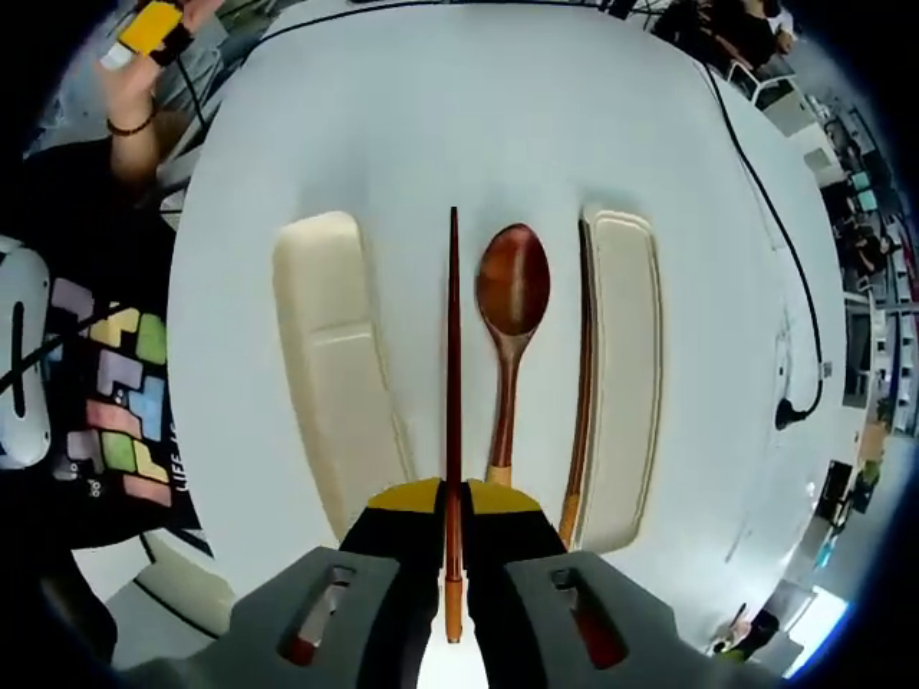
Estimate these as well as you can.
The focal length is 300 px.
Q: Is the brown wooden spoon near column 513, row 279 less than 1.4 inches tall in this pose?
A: yes
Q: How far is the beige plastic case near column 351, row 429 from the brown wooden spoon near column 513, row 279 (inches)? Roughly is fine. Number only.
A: 5
